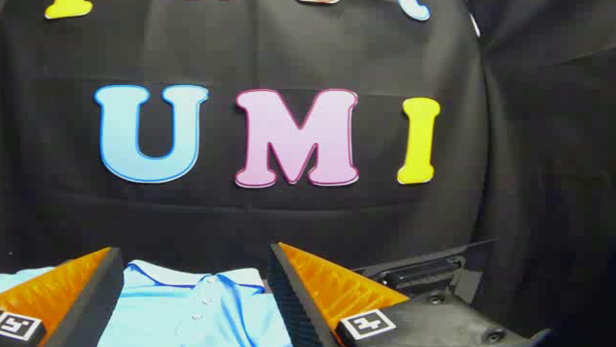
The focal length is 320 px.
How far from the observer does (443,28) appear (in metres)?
1.050

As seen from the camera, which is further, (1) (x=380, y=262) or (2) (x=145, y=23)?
(1) (x=380, y=262)

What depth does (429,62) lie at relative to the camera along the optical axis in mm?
1024

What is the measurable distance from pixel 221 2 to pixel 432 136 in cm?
85.1

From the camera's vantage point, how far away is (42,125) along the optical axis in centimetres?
67.8

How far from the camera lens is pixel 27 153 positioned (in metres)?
0.668

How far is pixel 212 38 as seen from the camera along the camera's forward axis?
31.95 inches

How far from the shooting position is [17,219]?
67.0cm

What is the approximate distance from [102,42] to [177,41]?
0.781 feet

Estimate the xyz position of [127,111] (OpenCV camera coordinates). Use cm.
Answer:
(-49.3, -18.9, 75.5)

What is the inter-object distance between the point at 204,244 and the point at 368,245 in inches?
19.61

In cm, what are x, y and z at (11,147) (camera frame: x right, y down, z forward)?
(-88.3, -4.8, 64.7)

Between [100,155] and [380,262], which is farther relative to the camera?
[380,262]

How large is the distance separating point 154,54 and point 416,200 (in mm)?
978

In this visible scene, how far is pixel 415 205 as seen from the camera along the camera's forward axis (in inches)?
40.10

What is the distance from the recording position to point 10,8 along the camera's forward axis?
58.1 centimetres

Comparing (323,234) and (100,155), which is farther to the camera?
(323,234)
